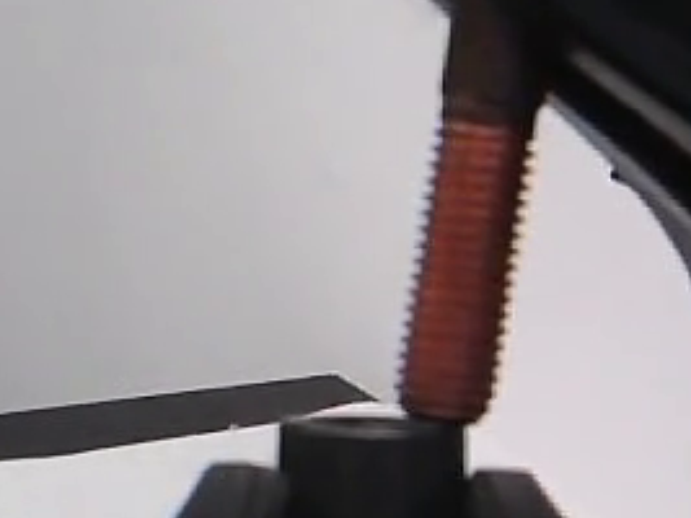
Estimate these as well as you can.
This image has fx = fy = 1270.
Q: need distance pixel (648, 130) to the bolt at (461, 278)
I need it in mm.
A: about 26 mm
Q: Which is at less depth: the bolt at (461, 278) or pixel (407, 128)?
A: the bolt at (461, 278)
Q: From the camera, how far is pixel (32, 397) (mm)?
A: about 1206 mm
